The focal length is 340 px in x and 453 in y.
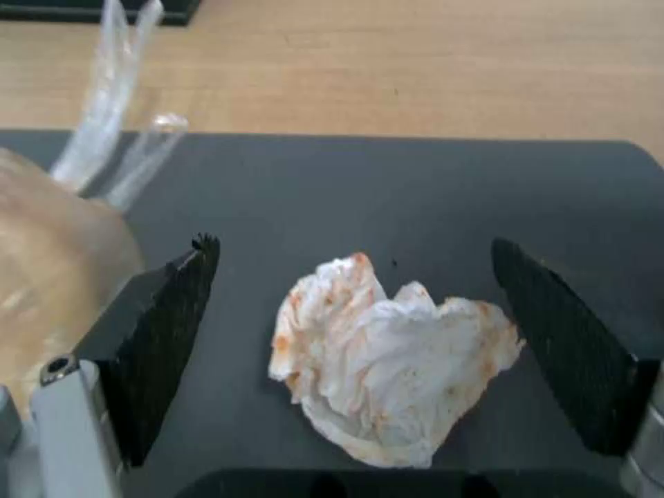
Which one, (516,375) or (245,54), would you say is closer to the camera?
(516,375)

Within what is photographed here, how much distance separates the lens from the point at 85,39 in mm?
285

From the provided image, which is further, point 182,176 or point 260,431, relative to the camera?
point 182,176

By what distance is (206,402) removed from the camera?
0.390 ft

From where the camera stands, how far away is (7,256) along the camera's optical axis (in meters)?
0.096

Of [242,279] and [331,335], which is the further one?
[242,279]

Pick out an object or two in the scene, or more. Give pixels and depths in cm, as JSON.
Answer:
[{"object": "tissue", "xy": [391, 355], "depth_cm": 10.6}]

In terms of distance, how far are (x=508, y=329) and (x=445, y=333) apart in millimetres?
21

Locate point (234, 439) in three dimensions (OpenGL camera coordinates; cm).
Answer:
(-3.3, -4.8, -11.3)

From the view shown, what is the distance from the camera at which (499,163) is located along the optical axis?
0.205 meters

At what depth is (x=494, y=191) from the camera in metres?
0.190

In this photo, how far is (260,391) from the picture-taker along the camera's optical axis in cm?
12.2

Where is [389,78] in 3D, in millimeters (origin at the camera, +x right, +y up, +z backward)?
(42, 97, -253)

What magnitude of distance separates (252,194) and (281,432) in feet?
0.310

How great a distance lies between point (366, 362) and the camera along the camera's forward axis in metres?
0.106

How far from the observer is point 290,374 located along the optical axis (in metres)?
0.109

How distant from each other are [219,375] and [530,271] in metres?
0.109

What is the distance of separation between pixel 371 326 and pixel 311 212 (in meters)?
0.077
